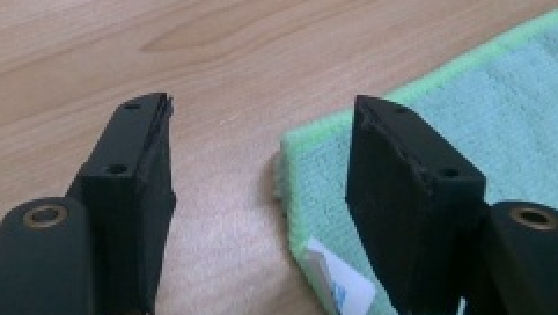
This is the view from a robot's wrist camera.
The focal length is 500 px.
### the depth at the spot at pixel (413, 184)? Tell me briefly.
8.1 cm, roughly.

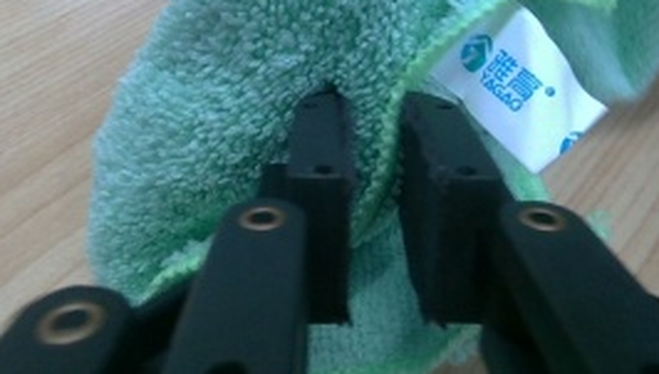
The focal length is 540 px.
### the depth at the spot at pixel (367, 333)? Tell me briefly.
10.5 cm, roughly.

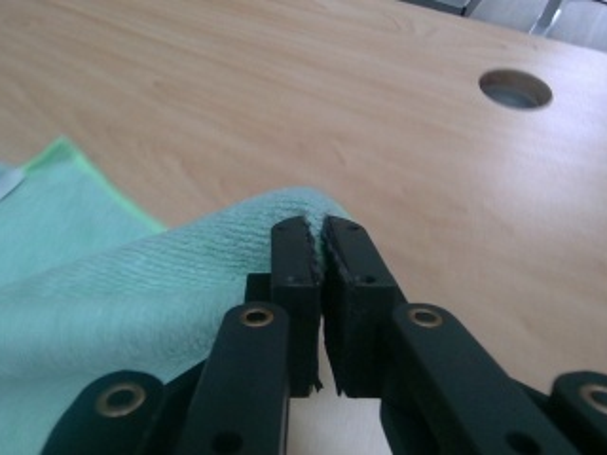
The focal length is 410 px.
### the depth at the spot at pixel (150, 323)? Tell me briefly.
17.7 cm, roughly.

